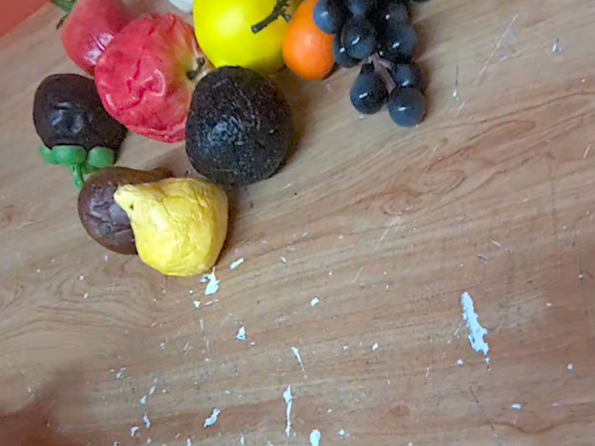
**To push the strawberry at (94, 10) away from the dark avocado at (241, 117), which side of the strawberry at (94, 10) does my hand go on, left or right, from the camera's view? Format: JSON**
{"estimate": "right"}

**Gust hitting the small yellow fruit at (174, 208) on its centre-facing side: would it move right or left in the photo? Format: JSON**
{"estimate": "left"}

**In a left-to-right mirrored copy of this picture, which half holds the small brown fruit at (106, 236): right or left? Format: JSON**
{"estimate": "right"}

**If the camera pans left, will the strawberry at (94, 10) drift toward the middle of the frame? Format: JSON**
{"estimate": "yes"}

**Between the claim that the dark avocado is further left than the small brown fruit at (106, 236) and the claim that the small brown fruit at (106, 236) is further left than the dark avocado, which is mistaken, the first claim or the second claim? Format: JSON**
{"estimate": "the first claim"}

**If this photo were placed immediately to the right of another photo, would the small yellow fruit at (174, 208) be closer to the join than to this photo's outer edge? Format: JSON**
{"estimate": "yes"}

